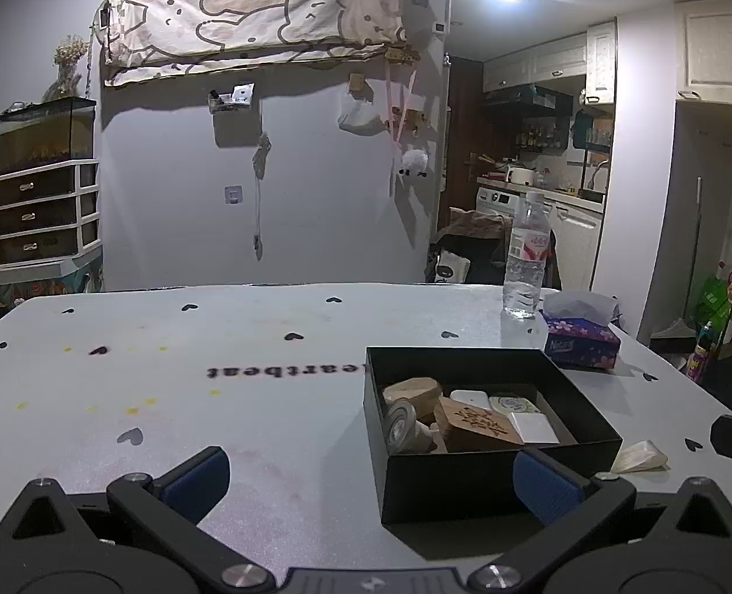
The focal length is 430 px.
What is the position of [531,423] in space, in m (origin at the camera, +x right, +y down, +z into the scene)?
(0.158, 0.117, 0.377)

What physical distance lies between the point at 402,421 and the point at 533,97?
3.048 metres

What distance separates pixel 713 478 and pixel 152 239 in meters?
1.502

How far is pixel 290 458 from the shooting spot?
0.359m

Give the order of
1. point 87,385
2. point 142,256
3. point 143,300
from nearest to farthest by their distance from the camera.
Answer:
point 87,385
point 143,300
point 142,256

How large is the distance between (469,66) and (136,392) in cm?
365.4

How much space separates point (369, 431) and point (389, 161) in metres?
1.125

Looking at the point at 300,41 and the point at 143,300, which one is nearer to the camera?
the point at 143,300

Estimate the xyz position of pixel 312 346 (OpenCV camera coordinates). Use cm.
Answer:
(-7.3, 6.7, 58.3)

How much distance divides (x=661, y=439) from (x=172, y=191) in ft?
4.571

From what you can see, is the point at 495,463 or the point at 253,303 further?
the point at 253,303

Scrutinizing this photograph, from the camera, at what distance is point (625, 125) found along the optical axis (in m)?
1.718

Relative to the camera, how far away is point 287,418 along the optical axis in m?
0.419

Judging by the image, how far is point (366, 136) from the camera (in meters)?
1.320

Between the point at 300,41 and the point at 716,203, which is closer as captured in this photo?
the point at 300,41

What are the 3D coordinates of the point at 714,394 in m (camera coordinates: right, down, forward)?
(1.425, 0.344, 1.301)

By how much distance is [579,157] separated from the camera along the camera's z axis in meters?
2.747

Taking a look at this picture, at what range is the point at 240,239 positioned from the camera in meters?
1.356

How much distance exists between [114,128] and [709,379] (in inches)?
94.27

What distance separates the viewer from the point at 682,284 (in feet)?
5.327

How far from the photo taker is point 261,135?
4.145ft

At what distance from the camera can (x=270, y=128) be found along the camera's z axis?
1.262 m

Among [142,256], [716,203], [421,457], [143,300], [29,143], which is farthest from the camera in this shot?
[716,203]
